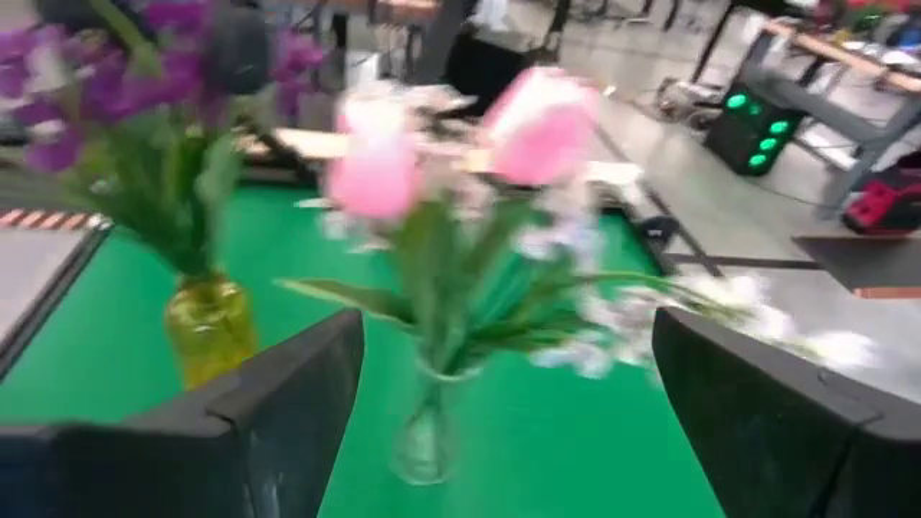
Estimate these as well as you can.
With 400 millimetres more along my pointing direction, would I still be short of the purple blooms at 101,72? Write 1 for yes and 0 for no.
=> 0
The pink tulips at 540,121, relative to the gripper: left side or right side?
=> right
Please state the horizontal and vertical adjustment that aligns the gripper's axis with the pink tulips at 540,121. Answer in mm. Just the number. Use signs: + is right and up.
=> (21, 41)
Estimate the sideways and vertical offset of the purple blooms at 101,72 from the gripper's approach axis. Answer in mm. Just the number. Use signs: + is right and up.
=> (-199, 60)
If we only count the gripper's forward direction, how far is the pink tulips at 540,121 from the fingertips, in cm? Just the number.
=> 9.0
